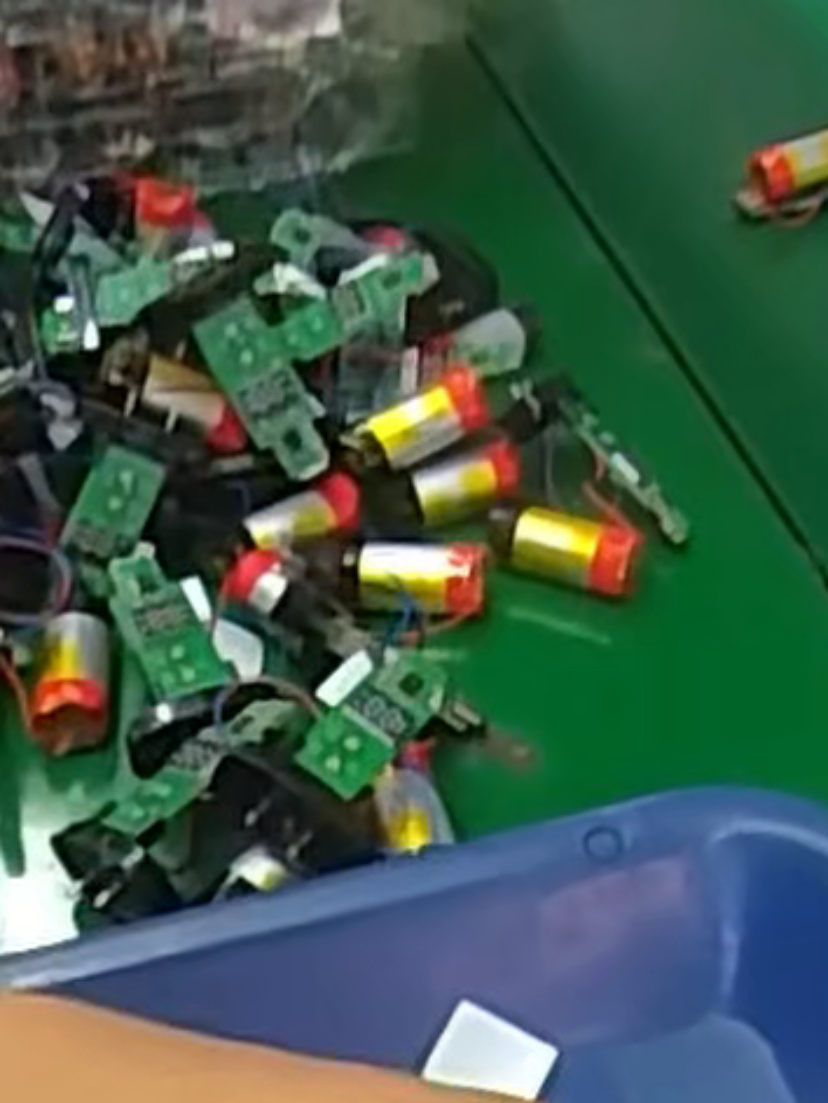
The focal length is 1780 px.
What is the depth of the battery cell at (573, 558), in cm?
41.7
